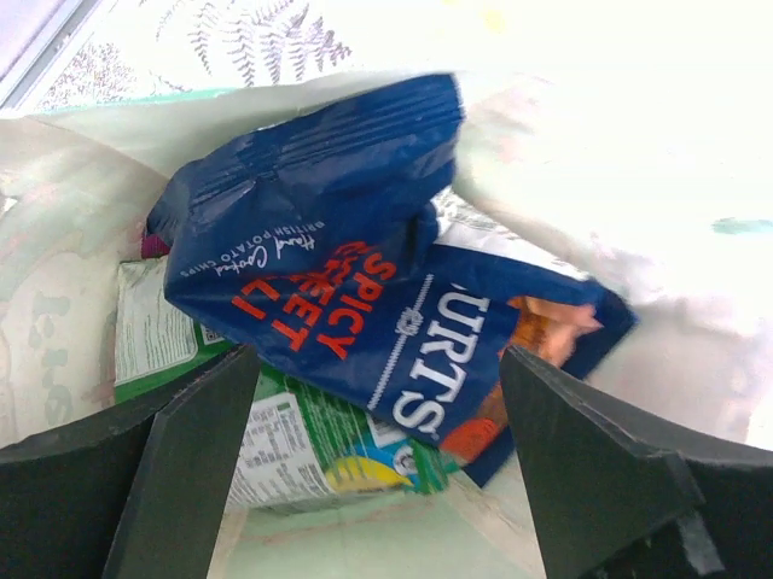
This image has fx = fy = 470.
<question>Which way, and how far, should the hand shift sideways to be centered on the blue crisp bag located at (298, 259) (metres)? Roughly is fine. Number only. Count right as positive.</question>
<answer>-0.03</answer>
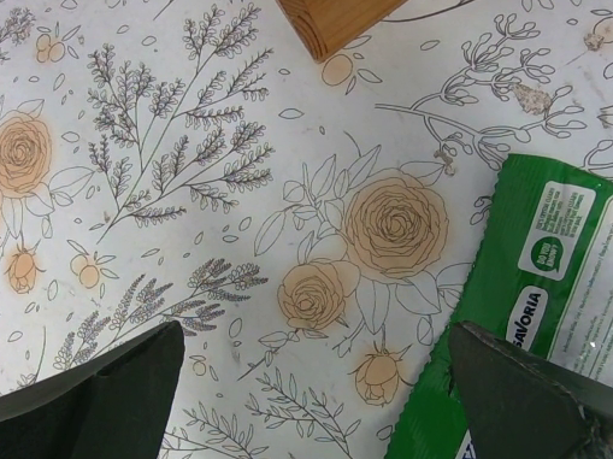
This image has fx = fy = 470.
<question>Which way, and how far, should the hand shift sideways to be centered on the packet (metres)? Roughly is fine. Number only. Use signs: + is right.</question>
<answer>+0.08</answer>
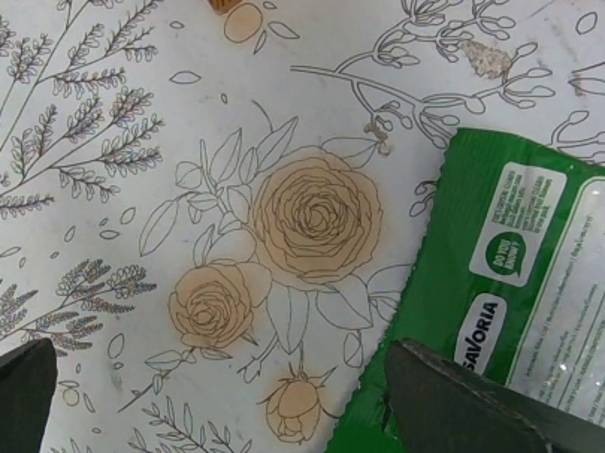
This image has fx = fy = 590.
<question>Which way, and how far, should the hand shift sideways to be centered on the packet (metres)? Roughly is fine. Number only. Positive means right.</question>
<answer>+0.08</answer>
